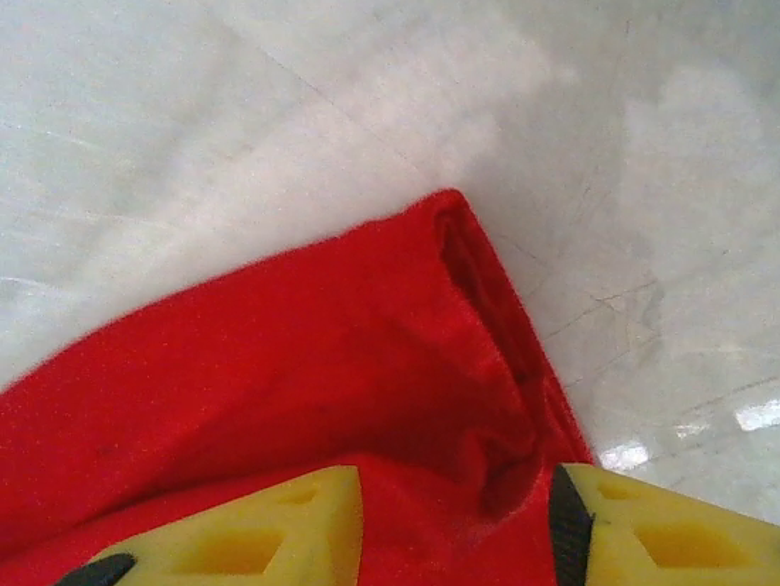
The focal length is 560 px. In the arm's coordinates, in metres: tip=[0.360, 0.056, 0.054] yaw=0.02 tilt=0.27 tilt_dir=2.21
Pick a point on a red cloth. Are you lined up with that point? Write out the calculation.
Red cloth: pixel (376, 348)
Spot straight below the gripper: (483, 387)
Gap right in the image: about -0.028 m
Gap up in the image: about 0.009 m
Image right, in the arm's axes = (cos(yaw), sin(yaw)) = (cos(0.02), sin(0.02)) = (1.000, 0.020)
Image up, in the arm's axes = (-sin(yaw), cos(yaw)) = (-0.020, 1.000)
Move = gap right * image right + gap up * image up = -0.028 * (1.000, 0.020) + 0.009 * (-0.020, 1.000) = (-0.028, 0.008) m
Goal = tip + move = (0.360, 0.056) + (-0.028, 0.008) = (0.332, 0.064) m
Length of the move = sqrt((-0.028)^2 + 0.008^2) = 0.029 m
Lined up (within 0.02 m)? 0.029 >= 0.02, so no
